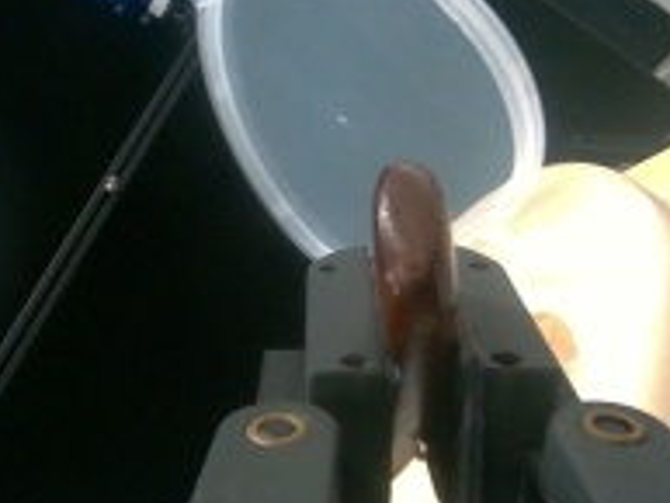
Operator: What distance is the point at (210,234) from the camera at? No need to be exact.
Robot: I'd estimate 134 centimeters.
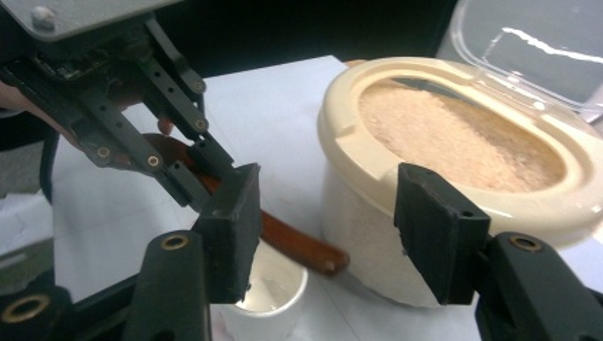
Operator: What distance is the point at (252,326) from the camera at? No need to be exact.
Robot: I'd estimate 20 centimeters.
